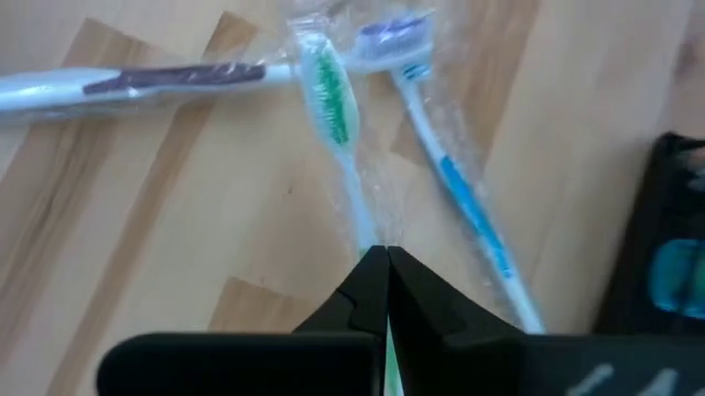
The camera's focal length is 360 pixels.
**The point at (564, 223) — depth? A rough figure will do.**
approximately 18 cm

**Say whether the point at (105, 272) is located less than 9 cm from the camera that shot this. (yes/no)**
no

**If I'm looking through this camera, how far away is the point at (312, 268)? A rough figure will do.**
approximately 15 cm

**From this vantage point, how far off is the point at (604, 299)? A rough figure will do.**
approximately 18 cm

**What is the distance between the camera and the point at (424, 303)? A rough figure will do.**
approximately 7 cm

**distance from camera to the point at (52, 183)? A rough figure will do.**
approximately 13 cm

